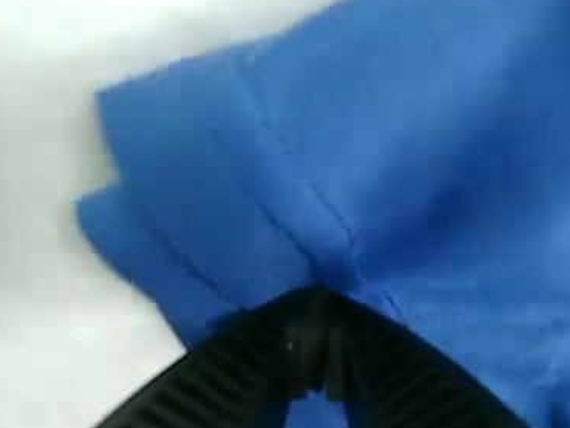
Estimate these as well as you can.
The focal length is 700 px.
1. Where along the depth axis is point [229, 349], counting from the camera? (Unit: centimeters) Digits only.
11.2
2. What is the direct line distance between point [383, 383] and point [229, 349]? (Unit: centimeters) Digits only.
2.5
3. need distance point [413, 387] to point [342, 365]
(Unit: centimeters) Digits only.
1.8
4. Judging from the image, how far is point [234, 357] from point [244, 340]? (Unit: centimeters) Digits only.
0.5
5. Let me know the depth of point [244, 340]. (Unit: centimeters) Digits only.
11.4
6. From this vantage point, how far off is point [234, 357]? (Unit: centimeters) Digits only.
10.9
